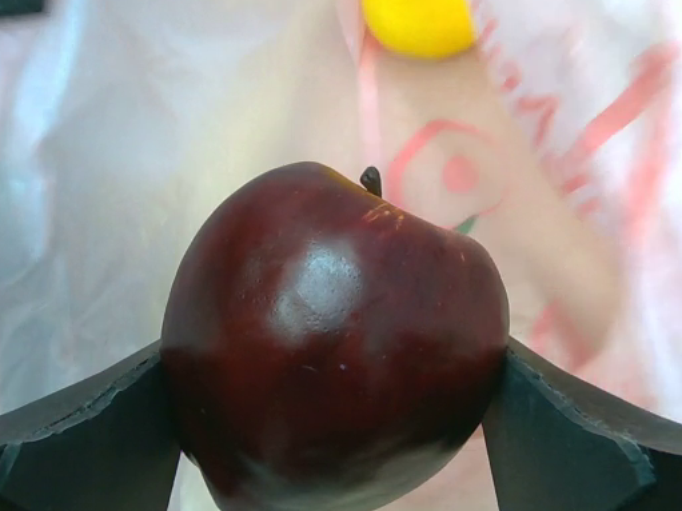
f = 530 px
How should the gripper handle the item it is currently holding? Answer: It should hold the item with gentle, even pressure to avoid bruising it.
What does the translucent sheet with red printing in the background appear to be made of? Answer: It appears to be made of thin plastic.
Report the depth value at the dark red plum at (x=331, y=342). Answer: Somewhere near 4 inches.
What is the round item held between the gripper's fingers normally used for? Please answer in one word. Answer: Eating
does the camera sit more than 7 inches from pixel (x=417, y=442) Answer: No
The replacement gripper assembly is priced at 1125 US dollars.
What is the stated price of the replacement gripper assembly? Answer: The stated price is 1125 US dollars.
